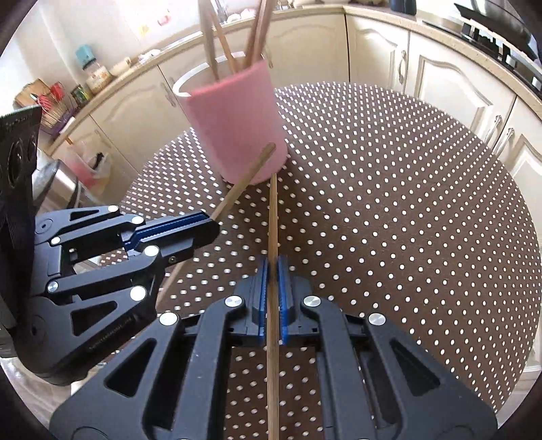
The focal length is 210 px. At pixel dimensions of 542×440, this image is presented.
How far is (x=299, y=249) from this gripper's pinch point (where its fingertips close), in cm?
4.7

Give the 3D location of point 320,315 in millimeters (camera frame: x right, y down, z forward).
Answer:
(17, 39, 67)

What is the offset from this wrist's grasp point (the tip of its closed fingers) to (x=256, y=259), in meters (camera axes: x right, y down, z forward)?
(-0.015, 0.007, 0.044)

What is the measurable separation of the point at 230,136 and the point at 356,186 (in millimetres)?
124

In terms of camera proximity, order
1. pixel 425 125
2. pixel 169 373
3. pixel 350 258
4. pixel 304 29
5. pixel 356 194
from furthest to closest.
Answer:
1. pixel 304 29
2. pixel 425 125
3. pixel 356 194
4. pixel 350 258
5. pixel 169 373

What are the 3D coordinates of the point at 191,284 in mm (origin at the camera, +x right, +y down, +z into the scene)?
(-73, 69, 170)

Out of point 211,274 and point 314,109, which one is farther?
point 314,109

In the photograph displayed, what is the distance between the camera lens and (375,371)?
4.3 centimetres

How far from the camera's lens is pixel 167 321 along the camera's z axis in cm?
6.1

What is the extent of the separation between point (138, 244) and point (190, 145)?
0.734ft

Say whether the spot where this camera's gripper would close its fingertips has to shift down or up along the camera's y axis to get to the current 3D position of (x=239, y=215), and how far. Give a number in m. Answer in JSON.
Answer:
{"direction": "up", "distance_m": 0.029}

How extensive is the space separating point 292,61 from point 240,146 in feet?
2.94

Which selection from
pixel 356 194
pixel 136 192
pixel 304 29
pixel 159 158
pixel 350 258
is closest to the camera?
pixel 350 258

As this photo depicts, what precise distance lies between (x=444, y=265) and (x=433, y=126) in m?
0.19

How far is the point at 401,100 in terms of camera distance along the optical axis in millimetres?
246

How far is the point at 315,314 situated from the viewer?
0.07 m

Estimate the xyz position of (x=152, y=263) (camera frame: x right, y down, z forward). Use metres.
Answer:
(-0.055, 0.025, 0.082)

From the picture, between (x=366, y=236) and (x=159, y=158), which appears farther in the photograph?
(x=159, y=158)

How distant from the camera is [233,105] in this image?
13.6 centimetres

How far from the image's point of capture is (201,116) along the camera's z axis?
144mm

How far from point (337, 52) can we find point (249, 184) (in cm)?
99.8

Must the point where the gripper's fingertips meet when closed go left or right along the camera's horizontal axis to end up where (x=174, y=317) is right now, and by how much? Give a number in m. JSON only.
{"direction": "left", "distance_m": 0.038}

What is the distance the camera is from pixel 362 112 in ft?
0.80

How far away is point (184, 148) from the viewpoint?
0.938 feet

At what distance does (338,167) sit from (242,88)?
0.408 feet

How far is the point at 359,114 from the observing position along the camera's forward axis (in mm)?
242

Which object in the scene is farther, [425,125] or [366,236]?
[425,125]
